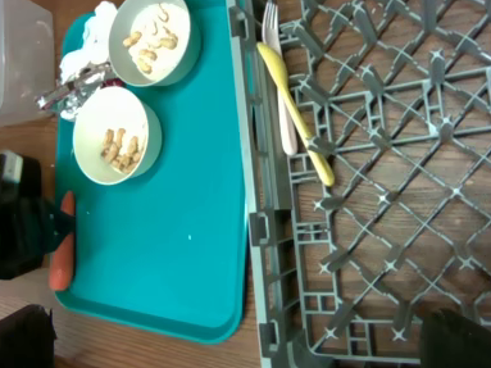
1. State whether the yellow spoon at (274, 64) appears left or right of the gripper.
right
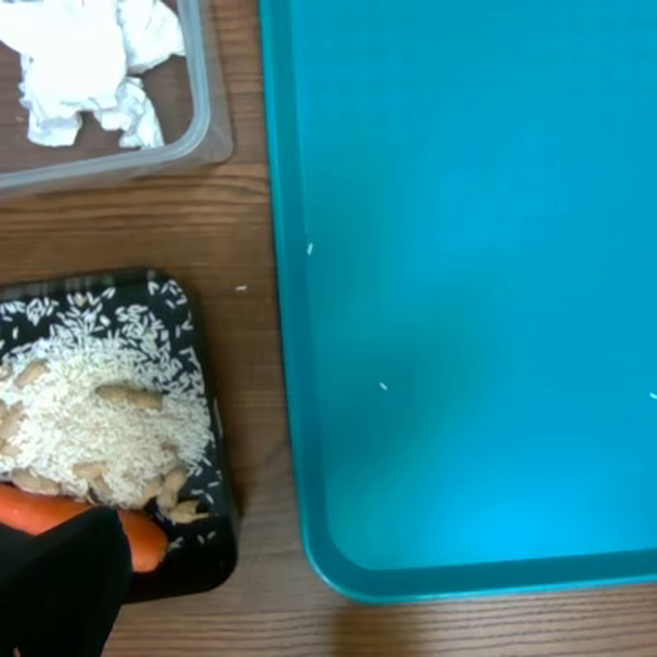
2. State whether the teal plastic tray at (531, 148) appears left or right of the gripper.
right
